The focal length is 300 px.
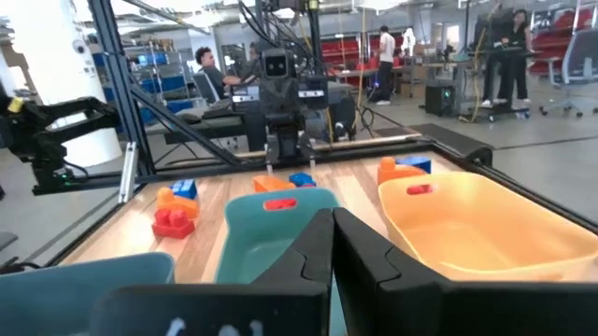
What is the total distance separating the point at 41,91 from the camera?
3.352 m

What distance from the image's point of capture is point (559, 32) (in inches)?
158.81

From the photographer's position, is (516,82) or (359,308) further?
(516,82)

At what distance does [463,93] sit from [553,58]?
3.936ft

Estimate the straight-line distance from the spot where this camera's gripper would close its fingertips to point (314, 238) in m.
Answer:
0.032

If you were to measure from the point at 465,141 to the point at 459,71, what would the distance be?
4.305m

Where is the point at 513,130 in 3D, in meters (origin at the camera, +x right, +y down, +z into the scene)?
(2.584, -0.487, 3.658)

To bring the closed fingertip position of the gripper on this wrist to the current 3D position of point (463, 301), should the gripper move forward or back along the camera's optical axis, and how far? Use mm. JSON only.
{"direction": "back", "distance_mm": 75}

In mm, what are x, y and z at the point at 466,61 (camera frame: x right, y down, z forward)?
(2321, -1545, 4232)

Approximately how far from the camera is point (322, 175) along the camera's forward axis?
69.8cm

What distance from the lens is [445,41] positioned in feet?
14.468

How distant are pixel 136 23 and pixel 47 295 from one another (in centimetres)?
466.7

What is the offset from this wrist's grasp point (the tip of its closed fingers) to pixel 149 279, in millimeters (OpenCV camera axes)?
(-167, 93, 194)

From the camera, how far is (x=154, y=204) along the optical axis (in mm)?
624

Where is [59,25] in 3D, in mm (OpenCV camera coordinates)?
(-2672, -1579, 3252)

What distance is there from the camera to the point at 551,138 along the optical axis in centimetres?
322.7

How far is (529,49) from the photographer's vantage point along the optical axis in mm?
3969

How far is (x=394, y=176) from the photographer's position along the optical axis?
56.4cm

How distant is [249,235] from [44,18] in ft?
13.898

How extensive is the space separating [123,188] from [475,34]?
4930 millimetres

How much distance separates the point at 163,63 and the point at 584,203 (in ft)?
15.386

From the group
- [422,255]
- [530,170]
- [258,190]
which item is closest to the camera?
[422,255]

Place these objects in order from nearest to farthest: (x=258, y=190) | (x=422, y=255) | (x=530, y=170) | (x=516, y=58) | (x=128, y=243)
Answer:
1. (x=422, y=255)
2. (x=128, y=243)
3. (x=258, y=190)
4. (x=530, y=170)
5. (x=516, y=58)

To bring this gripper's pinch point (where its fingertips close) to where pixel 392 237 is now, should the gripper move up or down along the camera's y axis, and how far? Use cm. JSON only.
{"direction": "down", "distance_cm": 7.0}

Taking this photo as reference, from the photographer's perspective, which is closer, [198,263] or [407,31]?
[198,263]

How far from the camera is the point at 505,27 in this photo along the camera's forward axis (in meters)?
4.015

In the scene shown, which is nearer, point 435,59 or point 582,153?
point 582,153
